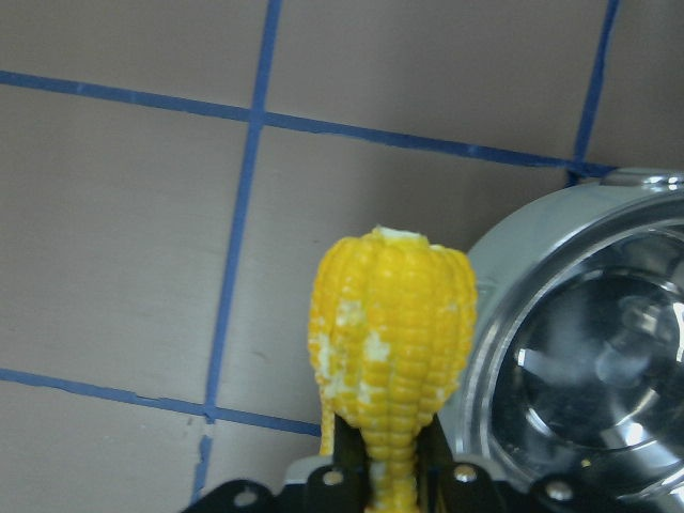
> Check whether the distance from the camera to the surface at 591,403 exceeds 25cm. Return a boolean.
True
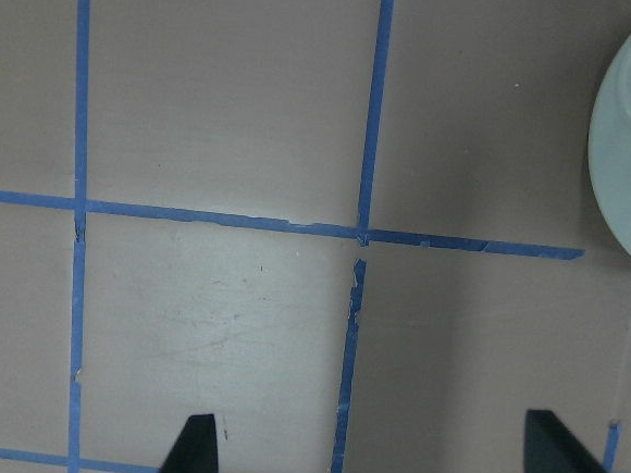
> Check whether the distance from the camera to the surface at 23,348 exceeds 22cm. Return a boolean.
True
